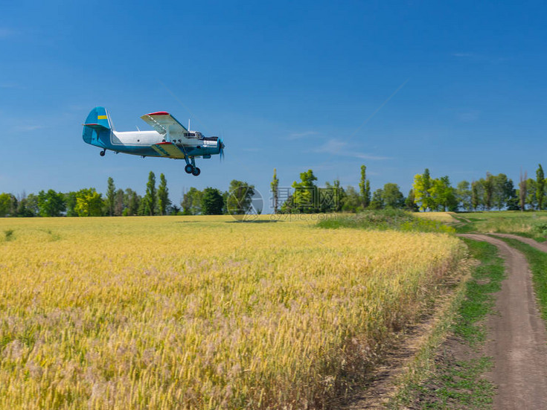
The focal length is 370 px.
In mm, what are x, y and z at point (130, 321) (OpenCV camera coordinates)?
(-2729, 2225, 7243)

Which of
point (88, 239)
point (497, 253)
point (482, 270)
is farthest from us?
point (88, 239)

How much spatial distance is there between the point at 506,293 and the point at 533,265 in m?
7.66

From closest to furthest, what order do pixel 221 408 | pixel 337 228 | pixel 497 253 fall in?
pixel 221 408, pixel 497 253, pixel 337 228

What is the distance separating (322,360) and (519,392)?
310 cm

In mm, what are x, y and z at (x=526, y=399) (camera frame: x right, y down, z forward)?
(3743, 2885, 5444)

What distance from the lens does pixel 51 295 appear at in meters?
9.34

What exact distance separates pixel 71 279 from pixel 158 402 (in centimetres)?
877

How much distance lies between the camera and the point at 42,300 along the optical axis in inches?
350

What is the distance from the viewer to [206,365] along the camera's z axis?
16.2 feet

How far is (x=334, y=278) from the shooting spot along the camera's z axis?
10965mm

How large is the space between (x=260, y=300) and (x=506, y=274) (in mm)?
12769

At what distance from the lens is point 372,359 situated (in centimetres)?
693

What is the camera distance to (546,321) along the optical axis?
9272 mm

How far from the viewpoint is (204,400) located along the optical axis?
4333 mm

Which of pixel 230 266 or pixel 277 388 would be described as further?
pixel 230 266

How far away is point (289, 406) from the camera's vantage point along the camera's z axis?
4733 mm

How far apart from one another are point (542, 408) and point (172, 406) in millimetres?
5099

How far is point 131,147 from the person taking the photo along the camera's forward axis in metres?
27.6

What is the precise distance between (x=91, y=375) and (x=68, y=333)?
2043mm

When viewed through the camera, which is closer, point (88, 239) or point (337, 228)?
point (88, 239)

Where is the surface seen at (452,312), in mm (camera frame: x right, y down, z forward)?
(5025, 3017, 10405)

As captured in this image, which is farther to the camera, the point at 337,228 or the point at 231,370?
the point at 337,228
